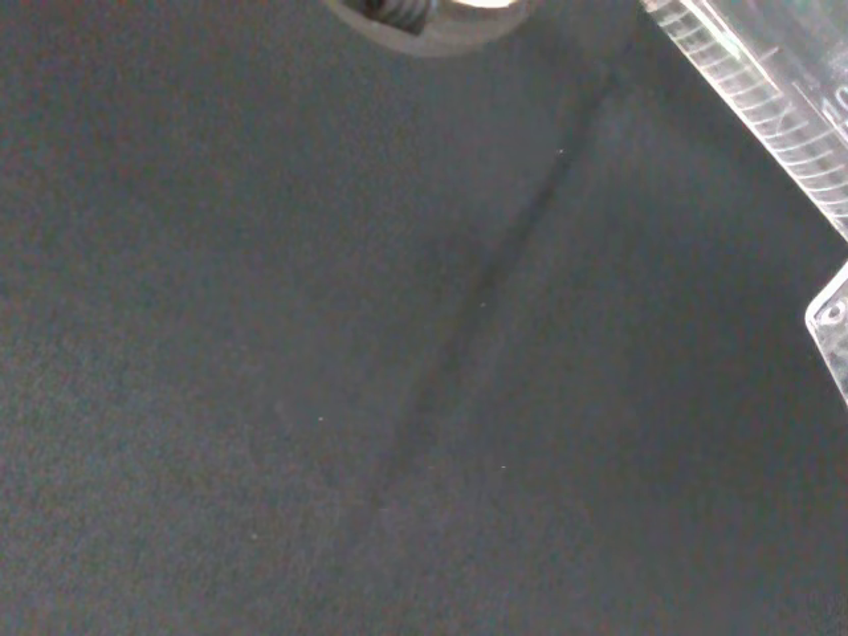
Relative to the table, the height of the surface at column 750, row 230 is 0 centimeters.
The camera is 27 centimeters above the table.
